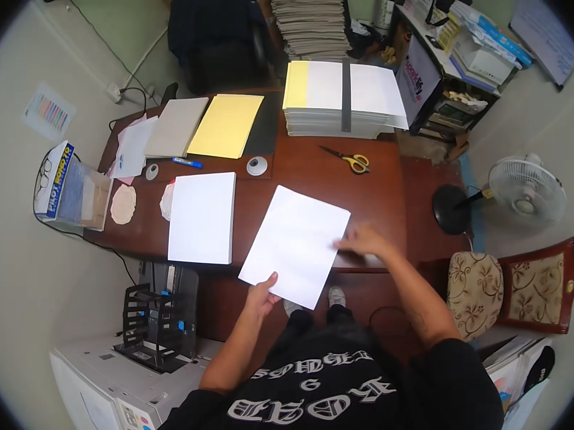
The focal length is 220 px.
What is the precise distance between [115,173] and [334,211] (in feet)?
3.09

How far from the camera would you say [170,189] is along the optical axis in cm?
69.6

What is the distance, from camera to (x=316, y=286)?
1.752 ft

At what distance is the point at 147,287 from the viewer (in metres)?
0.96

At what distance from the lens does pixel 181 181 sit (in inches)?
26.08

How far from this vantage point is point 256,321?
0.47 meters

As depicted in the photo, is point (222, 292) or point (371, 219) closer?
point (371, 219)

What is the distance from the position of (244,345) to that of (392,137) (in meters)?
0.76

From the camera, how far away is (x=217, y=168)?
0.70 meters

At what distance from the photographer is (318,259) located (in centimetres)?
55.0

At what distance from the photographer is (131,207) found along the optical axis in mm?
715

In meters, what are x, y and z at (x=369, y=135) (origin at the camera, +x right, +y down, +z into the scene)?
(0.260, -0.252, 0.627)

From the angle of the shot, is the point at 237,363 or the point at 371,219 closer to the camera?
the point at 237,363

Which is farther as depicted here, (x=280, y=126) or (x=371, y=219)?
(x=280, y=126)

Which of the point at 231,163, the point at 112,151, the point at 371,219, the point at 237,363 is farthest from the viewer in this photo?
the point at 112,151

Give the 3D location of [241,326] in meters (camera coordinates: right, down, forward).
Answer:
(-0.101, 0.251, 0.442)

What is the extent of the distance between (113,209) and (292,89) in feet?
2.75

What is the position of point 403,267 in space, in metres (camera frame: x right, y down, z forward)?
(0.221, 0.099, 0.367)

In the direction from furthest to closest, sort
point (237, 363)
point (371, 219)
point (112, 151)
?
point (112, 151), point (371, 219), point (237, 363)

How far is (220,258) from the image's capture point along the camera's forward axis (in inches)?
23.52

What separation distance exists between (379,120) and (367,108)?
0.05 meters

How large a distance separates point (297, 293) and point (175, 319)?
30.98 inches

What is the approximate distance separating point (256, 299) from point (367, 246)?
0.29 m
